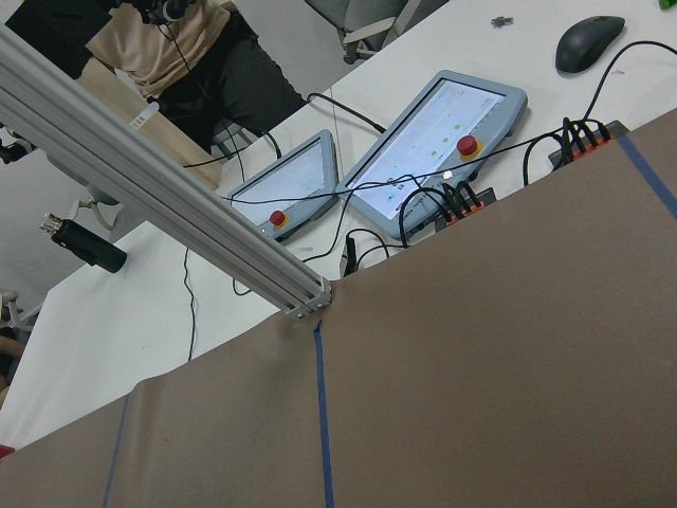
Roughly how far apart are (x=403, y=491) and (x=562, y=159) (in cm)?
41.3

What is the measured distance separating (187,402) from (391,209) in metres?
0.42

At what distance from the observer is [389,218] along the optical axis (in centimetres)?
75.8

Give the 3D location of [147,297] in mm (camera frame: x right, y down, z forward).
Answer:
(-463, 110, 1179)

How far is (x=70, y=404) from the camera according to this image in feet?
3.70

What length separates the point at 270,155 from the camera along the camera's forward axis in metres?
1.18

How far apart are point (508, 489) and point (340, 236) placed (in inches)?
20.88

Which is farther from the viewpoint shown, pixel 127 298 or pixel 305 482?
pixel 127 298

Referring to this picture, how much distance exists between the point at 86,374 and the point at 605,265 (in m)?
1.14

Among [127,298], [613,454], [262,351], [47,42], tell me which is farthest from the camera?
[127,298]

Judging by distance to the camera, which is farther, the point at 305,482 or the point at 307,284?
the point at 307,284

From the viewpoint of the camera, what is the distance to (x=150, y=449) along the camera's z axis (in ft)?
2.28

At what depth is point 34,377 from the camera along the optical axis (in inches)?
52.16

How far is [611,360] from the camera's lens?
0.40 metres

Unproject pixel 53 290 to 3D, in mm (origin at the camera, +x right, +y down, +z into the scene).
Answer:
(-933, 124, 1592)

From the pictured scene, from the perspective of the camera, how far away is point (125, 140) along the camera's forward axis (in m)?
0.43

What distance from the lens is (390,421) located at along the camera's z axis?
19.32 inches

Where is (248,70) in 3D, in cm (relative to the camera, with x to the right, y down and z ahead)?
(-26.6, -52.8, 141.8)

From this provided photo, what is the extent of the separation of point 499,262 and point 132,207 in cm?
37.7

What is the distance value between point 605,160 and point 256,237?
14.73 inches

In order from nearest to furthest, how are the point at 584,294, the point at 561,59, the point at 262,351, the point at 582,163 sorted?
the point at 584,294
the point at 582,163
the point at 262,351
the point at 561,59

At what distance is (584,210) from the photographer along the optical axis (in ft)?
1.59

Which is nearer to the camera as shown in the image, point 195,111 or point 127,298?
point 127,298
